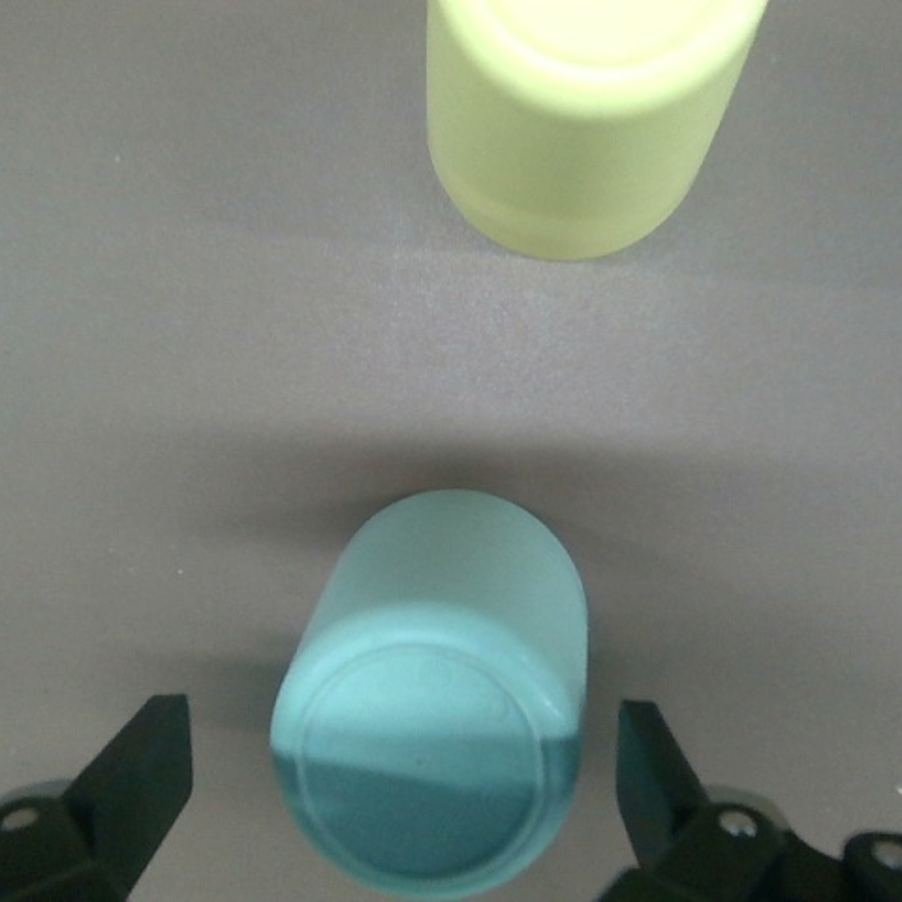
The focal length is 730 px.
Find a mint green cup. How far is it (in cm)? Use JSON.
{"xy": [431, 699], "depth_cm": 12.4}
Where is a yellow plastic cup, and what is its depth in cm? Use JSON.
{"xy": [574, 111], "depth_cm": 12.1}
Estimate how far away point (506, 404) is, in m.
0.204
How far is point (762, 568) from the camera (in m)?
0.203
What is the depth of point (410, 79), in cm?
19.8
